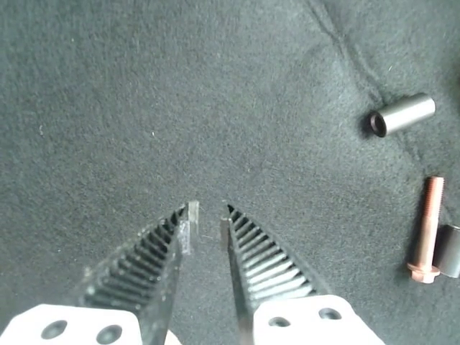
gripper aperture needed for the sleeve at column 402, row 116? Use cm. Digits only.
1.6
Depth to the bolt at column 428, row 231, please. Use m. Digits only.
0.211
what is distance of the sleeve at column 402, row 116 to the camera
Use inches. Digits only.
7.4
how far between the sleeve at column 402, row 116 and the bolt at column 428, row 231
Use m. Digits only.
0.079
